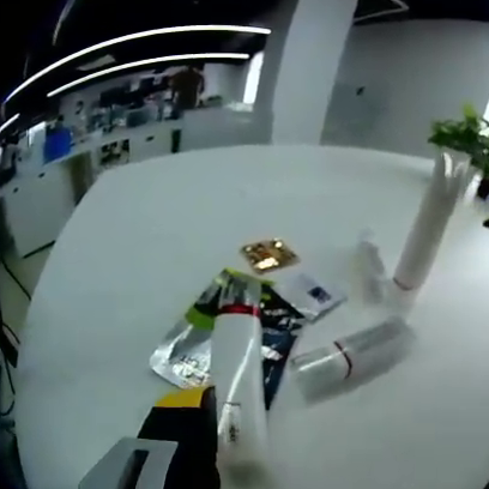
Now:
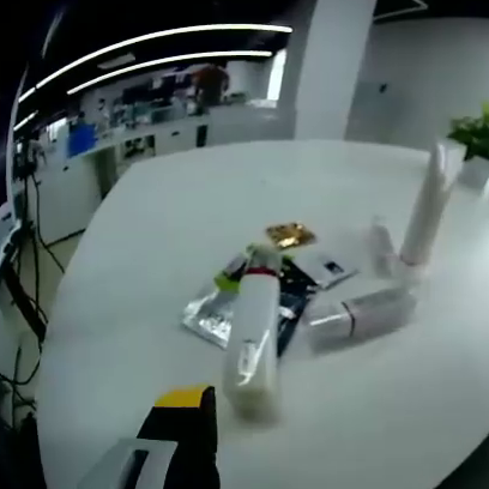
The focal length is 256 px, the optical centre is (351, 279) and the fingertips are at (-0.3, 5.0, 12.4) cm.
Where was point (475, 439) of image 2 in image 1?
[482, 478]
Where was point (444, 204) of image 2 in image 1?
[447, 219]
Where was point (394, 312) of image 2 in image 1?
[393, 349]
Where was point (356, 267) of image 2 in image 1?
[345, 293]
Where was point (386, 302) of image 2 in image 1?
[384, 339]
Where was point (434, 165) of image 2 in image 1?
[441, 178]
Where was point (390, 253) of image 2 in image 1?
[381, 275]
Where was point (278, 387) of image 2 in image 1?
[270, 446]
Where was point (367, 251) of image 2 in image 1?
[356, 273]
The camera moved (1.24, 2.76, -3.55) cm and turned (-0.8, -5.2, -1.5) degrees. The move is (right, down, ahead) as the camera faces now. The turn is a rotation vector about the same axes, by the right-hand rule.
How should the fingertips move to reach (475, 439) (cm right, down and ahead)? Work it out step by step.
Same point in image 1: (482, 478)
Lens distortion: too large to triangulate
Estimated depth ~ 17.6 cm
Right of the camera ~ 11.1 cm
Down from the camera ~ 14.3 cm
From the fingertips = (right, down, depth) - fingertips = (11.1, 14.3, 17.6) - (-0.3, 5.0, 12.4) = (11.4, 9.3, 5.2) cm
Between the fingers? no
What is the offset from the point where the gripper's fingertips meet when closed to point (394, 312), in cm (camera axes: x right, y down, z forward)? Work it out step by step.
Same point in image 1: (393, 349)
Lens distortion: small
With the camera's turn undone = (393, 349) rotated by (0.8, 5.2, 1.5) degrees = (415, 348)
Shift in y = 348 - 312 = 36 px
Pixels from centre = 348 - 279 = 69 px
Depth = (focal length * move down - pixels from centre * move ahead) / shift = (256 * 2.76 - 69 * (-3.55)) / 36 = (706.56 - (-244.95)) / 36 = 951.51 / 36 = 26.4 cm
Right of the camera ~ 4.6 cm
Down from the camera ~ 3.4 cm
From the fingertips = (right, down, depth) - fingertips = (4.6, 3.4, 26.4) - (-0.3, 5.0, 12.4) = (4.9, -1.6, 14.0) cm
Between the fingers? no
